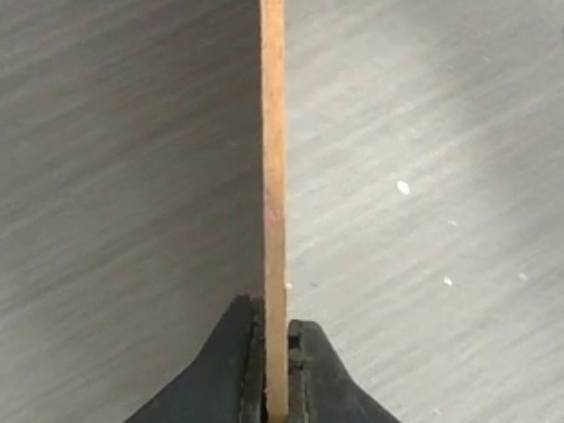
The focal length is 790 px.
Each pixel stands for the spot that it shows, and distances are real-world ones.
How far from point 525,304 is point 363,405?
0.390m

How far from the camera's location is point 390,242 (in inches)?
16.68

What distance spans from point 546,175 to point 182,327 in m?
0.224

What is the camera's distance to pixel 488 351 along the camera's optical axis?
45.7cm

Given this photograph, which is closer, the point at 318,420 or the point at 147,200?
the point at 318,420

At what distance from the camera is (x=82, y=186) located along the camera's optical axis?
1.203 ft

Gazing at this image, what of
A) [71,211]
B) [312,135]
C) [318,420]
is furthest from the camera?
[312,135]

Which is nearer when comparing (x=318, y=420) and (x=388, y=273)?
(x=318, y=420)

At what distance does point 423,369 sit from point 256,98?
18.3 cm

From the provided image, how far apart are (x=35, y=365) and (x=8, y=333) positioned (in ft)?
0.069

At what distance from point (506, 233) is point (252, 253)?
0.498 feet

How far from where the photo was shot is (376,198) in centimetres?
41.6

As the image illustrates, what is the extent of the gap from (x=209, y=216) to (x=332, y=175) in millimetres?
68

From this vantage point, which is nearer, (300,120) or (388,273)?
(300,120)

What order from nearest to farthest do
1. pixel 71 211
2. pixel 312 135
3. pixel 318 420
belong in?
pixel 318 420, pixel 71 211, pixel 312 135

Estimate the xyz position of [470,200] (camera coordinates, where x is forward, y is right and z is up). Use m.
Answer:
(0.435, 0.105, 0.006)

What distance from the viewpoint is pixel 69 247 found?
1.214 feet

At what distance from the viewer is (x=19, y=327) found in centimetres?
36.9

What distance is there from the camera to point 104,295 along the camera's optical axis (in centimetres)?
37.9

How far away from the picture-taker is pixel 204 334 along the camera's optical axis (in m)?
0.399

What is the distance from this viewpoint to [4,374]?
371mm

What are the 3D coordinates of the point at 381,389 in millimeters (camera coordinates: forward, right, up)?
(438, 57, -100)

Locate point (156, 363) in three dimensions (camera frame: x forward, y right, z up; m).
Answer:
(0.394, -0.063, -0.077)
